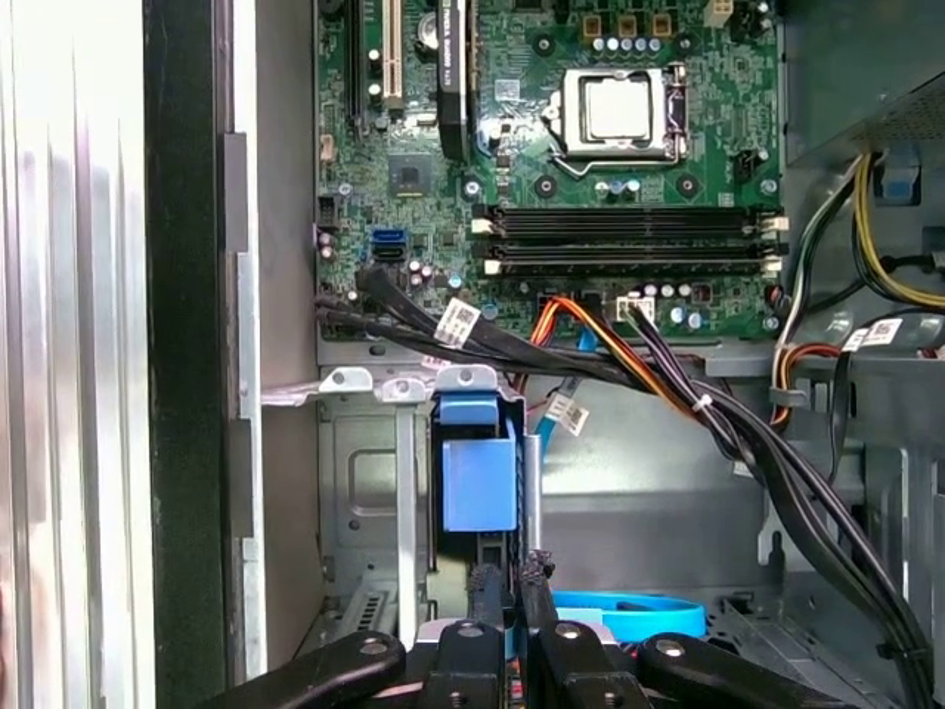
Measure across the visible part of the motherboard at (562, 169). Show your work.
True size ≈ 24.3 cm
Edge pixels: (318, 169), (778, 169)
Apparent size = 778 − 318 = 460 px
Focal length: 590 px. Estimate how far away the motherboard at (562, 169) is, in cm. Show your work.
Depth = focal length × true size ÷ apparent size = 590 × 24.3 ÷ 460 = 31.2 cm
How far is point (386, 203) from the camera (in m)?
0.304
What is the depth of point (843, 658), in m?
0.262
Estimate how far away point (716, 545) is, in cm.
32.6
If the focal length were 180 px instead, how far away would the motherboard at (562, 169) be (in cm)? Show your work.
Depth = focal length × true size ÷ apparent size = 180 × 24.3 ÷ 460 = 9.5 cm
